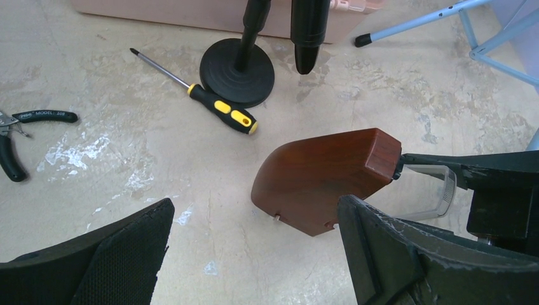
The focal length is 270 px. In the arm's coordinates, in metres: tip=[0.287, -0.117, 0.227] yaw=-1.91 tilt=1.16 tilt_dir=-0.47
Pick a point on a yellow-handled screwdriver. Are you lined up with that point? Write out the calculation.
Yellow-handled screwdriver: pixel (232, 114)
Where the gripper would land if it went straight down: (220, 224)
Offset right in the image ~ 0.006 m
Offset up in the image ~ 0.138 m
Image right, in the arm's axes = (cos(yaw), sin(yaw)) = (cos(-1.91), sin(-1.91)) = (-0.333, -0.943)
Image up, in the arm's axes = (-sin(yaw), cos(yaw)) = (0.943, -0.333)
Move = offset right * image right + offset up * image up = 0.006 * (-0.333, -0.943) + 0.138 * (0.943, -0.333) = (0.128, -0.052) m
New position = tip + move = (0.287, -0.117) + (0.128, -0.052) = (0.415, -0.169) m
Distance to move = sqrt(0.128**2 + (-0.052)**2) = 0.138 m
Lined up (within 0.02 m)? 0.138 >= 0.02, so no
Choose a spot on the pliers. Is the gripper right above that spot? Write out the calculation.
Pliers: pixel (36, 115)
Where the gripper would land if it went straight down: (220, 224)
Offset right in the image ~ -0.217 m
Offset up in the image ~ 0.115 m
Image right, in the arm's axes = (cos(yaw), sin(yaw)) = (cos(-1.91), sin(-1.91)) = (-0.333, -0.943)
Image up, in the arm's axes = (-sin(yaw), cos(yaw)) = (0.943, -0.333)
Move = offset right * image right + offset up * image up = -0.217 * (-0.333, -0.943) + 0.115 * (0.943, -0.333) = (0.181, 0.166) m
New position = tip + move = (0.287, -0.117) + (0.181, 0.166) = (0.468, 0.049) m
Distance to move = sqrt(0.181**2 + 0.166**2) = 0.246 m
Lined up (within 0.02 m)? 0.246 >= 0.02, so no
